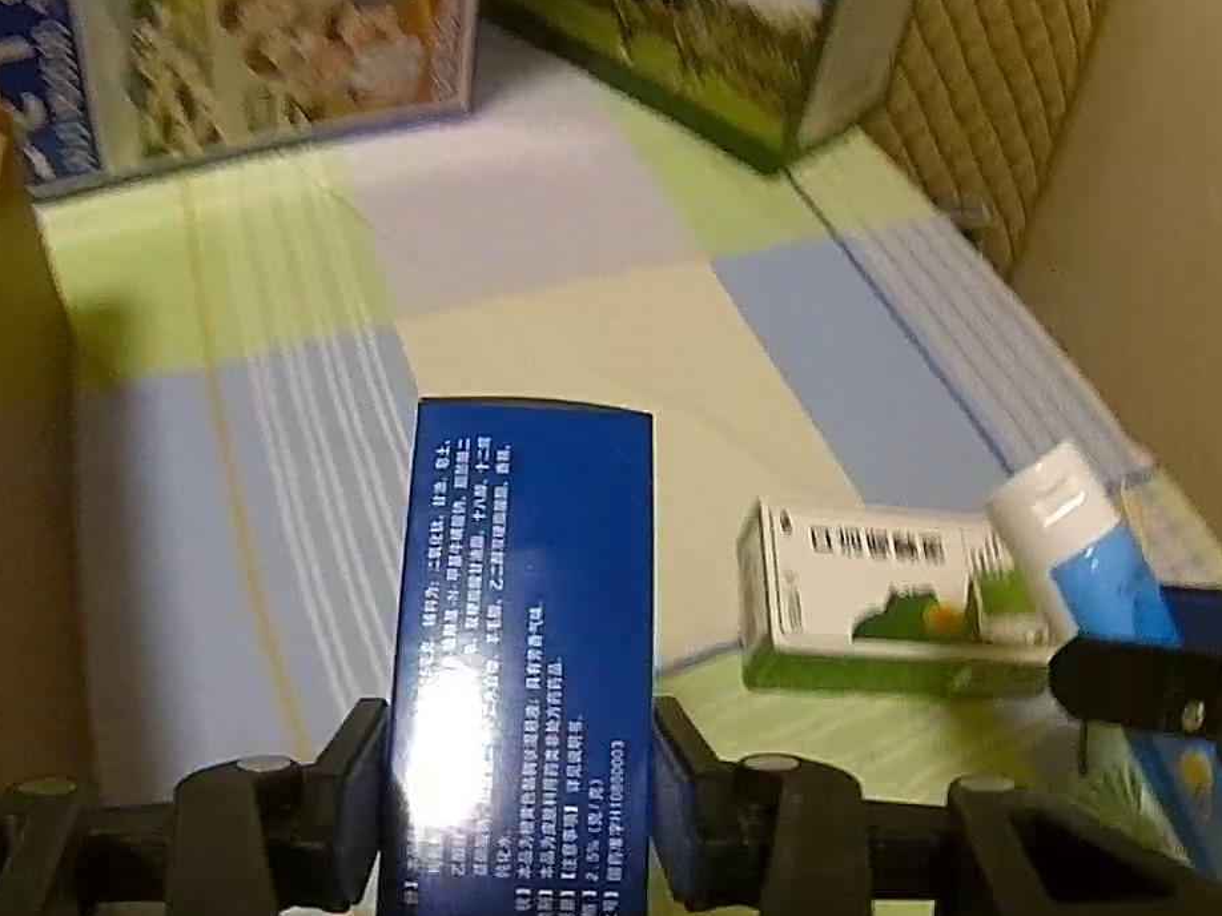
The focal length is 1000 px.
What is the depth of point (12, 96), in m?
0.376
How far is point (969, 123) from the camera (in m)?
0.762
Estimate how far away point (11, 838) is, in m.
0.083
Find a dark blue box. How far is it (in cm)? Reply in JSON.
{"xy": [519, 687], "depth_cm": 13.9}
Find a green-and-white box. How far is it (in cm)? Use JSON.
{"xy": [845, 597], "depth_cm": 30.9}
